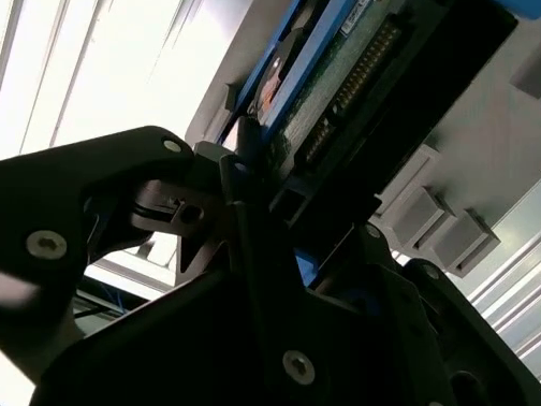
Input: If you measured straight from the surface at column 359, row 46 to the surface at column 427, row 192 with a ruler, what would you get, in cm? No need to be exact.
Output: 19
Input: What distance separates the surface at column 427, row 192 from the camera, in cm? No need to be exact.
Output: 27
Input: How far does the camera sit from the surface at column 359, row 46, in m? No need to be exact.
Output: 0.10
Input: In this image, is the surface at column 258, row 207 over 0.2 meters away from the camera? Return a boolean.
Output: false
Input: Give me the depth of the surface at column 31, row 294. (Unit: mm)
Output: 63
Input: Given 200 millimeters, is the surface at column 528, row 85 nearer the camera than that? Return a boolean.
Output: false
